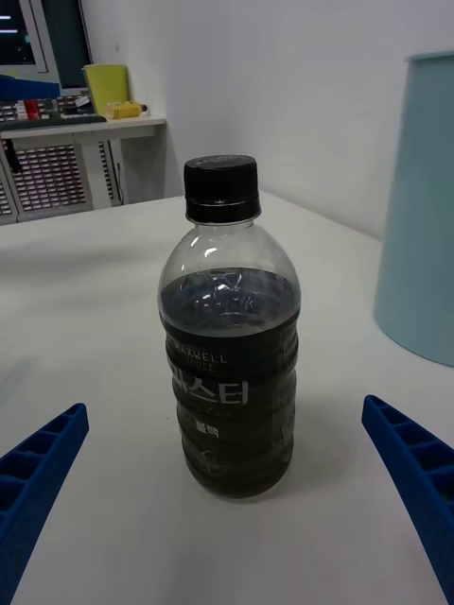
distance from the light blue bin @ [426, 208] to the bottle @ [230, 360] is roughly 20.8cm
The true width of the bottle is 6.1cm.
